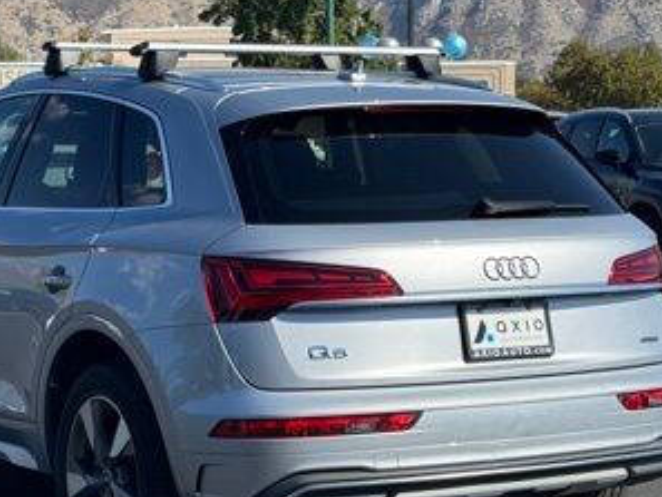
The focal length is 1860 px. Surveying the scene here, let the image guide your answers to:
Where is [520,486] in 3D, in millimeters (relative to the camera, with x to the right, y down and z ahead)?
(586, 739, 5764)

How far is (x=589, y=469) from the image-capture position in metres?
5.92

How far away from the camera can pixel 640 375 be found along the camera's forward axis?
6085 millimetres

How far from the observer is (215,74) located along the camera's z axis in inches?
260

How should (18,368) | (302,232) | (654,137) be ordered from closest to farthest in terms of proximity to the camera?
(302,232), (18,368), (654,137)

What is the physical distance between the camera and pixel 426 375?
561 cm

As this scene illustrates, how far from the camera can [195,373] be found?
5.58 metres

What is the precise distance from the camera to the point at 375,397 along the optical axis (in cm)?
554

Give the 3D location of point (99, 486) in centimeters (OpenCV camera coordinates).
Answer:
(-78, 80, 619)

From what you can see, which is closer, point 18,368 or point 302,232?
point 302,232

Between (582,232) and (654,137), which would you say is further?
(654,137)

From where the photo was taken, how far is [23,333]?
6.59 meters

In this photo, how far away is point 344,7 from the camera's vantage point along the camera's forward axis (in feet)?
174

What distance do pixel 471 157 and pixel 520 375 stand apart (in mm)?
815

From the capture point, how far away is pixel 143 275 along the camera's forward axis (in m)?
5.87

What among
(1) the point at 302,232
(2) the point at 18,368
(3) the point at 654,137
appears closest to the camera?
(1) the point at 302,232

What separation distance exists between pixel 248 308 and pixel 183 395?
1.14 feet

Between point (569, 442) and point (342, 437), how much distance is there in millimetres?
804

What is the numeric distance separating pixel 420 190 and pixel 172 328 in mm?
934

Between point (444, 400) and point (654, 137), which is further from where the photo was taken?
point (654, 137)

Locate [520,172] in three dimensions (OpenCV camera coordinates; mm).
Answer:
(631, -252, 6249)

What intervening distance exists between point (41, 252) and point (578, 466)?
2.02 metres

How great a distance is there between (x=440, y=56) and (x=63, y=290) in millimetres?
2098
